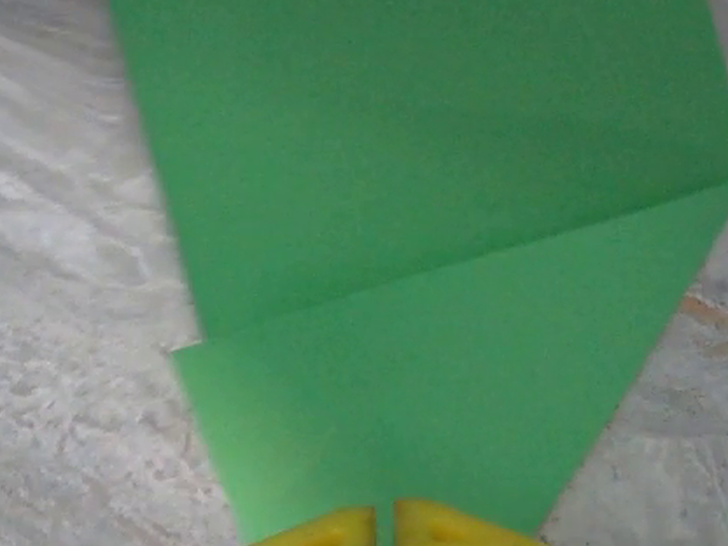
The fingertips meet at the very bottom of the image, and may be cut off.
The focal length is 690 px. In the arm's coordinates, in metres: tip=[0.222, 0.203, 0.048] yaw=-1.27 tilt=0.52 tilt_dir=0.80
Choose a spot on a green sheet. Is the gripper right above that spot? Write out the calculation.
Green sheet: pixel (436, 109)
Where the gripper would land: (427, 479)
Gap right in the image ≈ 0.002 m
Gap up in the image ≈ 0.065 m
Image right, in the arm's axes = (cos(yaw), sin(yaw)) = (cos(-1.27), sin(-1.27)) = (0.296, -0.955)
Image up, in the arm's axes = (-sin(yaw), cos(yaw)) = (0.955, 0.296)
Move = gap right * image right + gap up * image up = 0.002 * (0.296, -0.955) + 0.065 * (0.955, 0.296) = (0.063, 0.017) m
Goal = tip + move = (0.222, 0.203) + (0.063, 0.017) = (0.285, 0.220) m
Distance to move = sqrt(0.063^2 + 0.017^2) = 0.065 m
Lined up (within 0.02 m)? 0.065 >= 0.02, so no
